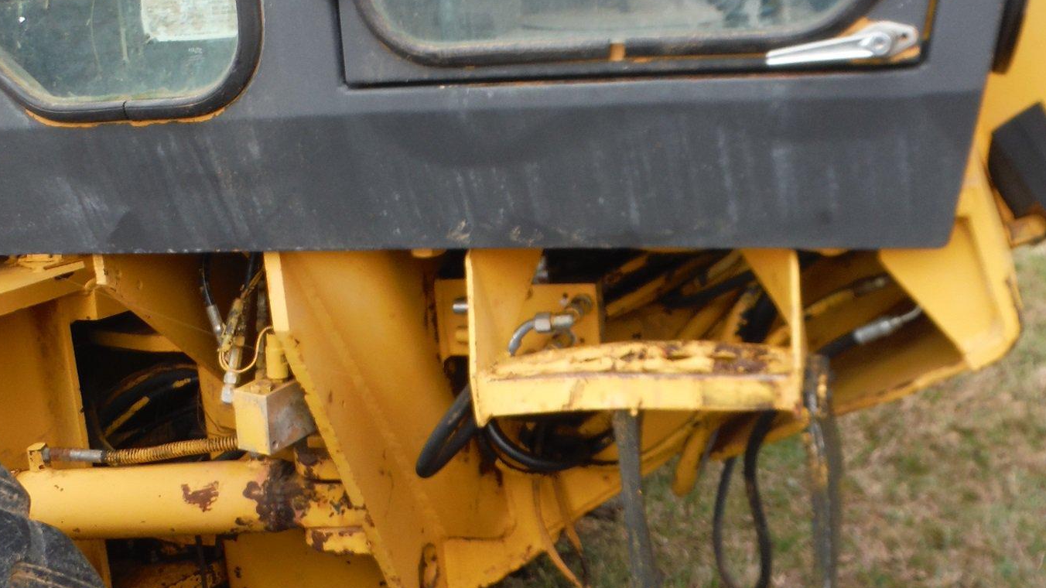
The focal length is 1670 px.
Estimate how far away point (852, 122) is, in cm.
153.6
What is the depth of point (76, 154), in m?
1.70
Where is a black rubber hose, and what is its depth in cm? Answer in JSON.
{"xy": [754, 514], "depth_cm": 214.4}
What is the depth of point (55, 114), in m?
1.69
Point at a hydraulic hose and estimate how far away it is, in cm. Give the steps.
Pixel: (448, 436)
Edges: (422, 479), (469, 384)
Size in pixels = sqrt((469 - 422)^2 + (479 - 384)^2) = 106 px
Actual size: about 11.8 cm
Distance = focal length * actual size / size in pixels = 1670 * 11.8 / 106 = 185.9 cm
